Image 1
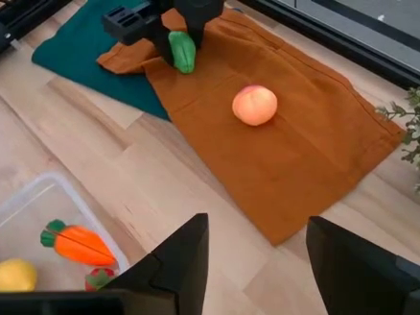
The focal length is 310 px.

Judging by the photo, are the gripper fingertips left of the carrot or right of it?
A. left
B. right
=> B
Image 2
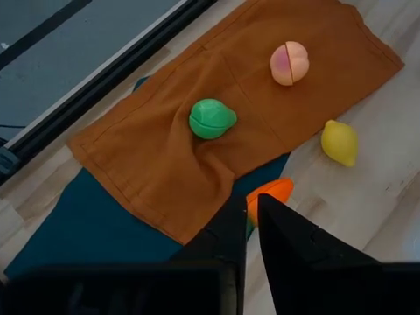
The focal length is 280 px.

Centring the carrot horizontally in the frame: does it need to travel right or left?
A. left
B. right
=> A
